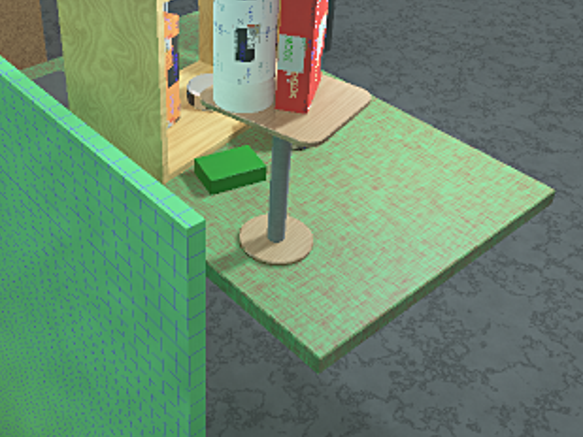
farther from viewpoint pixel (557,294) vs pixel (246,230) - Pixel (557,294).
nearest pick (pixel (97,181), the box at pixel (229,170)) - Pixel (97,181).
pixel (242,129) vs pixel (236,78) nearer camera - Pixel (236,78).
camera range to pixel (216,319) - 210.0 cm.
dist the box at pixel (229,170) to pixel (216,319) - 97.9 cm.
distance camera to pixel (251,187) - 120.9 cm.
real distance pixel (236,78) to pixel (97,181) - 24.2 cm.
